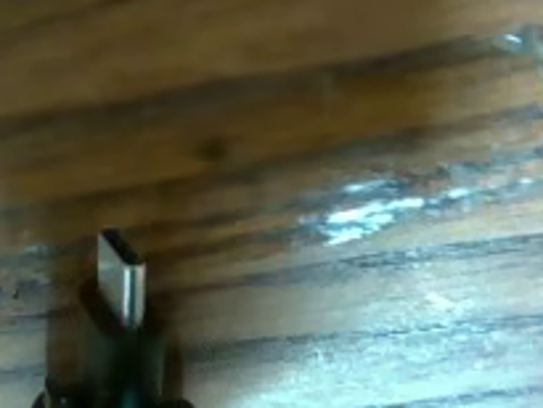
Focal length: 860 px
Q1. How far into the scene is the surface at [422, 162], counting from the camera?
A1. Roughly 3.4 inches.

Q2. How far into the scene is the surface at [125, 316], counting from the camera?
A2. Roughly 3.7 inches.

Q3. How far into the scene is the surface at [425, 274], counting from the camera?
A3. Roughly 3.6 inches.

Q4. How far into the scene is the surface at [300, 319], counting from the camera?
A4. Roughly 3.7 inches.

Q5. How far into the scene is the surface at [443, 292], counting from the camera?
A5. Roughly 3.7 inches.

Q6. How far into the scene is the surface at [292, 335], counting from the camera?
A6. Roughly 3.8 inches.

